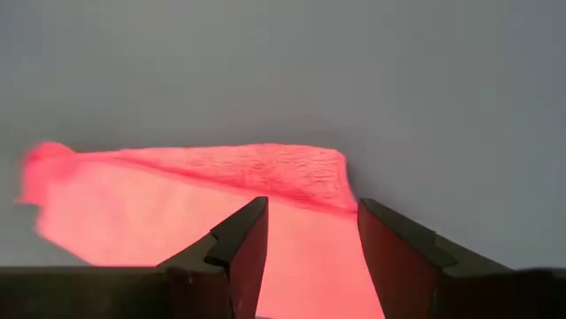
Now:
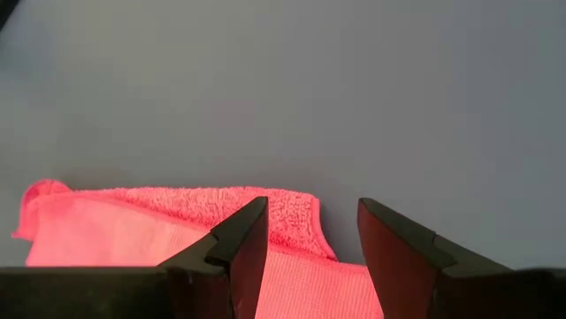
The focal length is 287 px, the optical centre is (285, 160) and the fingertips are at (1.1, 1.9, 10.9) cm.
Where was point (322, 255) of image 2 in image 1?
[348, 210]
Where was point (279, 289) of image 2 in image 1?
[299, 246]
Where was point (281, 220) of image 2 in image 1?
[305, 176]
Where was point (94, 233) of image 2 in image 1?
[105, 196]
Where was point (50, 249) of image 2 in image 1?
[62, 214]
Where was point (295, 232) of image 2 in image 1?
[320, 188]
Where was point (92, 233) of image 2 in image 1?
[103, 196]
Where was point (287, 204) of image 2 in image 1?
[312, 160]
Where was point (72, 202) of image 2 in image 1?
[78, 165]
